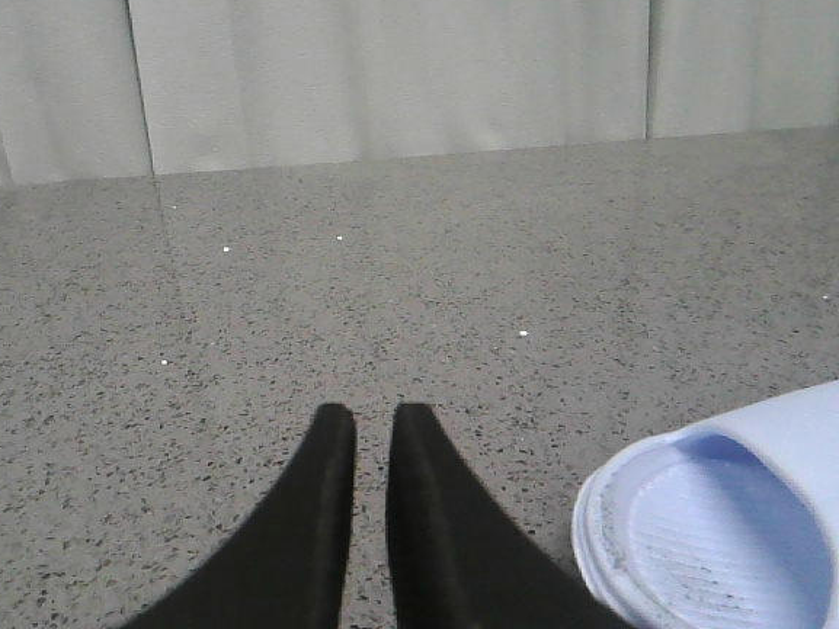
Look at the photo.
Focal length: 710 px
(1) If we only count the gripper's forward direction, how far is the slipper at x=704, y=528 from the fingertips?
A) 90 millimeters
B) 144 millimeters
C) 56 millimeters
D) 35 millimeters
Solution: C) 56 millimeters
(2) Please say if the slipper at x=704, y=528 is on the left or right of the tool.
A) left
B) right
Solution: B) right
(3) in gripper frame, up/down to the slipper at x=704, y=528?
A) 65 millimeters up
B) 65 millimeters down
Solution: B) 65 millimeters down
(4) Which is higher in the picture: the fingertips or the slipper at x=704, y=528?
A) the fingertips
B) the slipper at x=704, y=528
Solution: A) the fingertips
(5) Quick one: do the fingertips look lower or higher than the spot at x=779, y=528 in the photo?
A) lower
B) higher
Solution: B) higher
